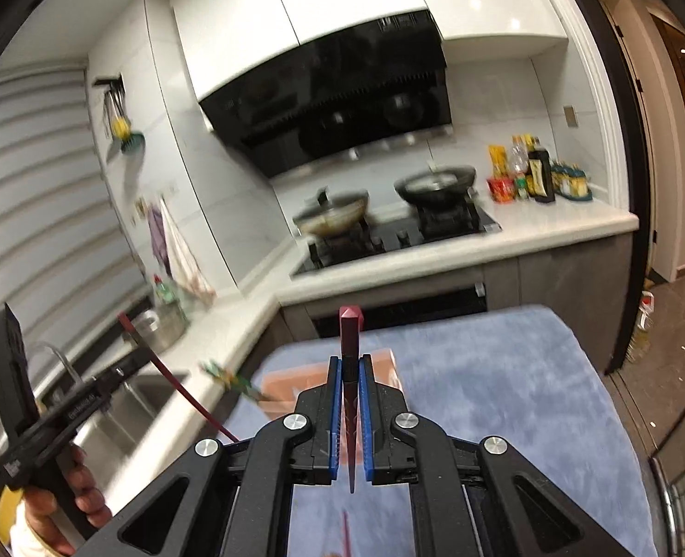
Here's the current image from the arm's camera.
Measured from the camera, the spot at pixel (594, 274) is 69.0cm away.
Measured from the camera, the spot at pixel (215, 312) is 100.1cm away.
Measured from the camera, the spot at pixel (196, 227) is 90.7cm away.
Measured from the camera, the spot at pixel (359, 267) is 91.8cm away.
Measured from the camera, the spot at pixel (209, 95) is 83.6cm away.
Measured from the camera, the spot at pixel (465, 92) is 101.1cm away.
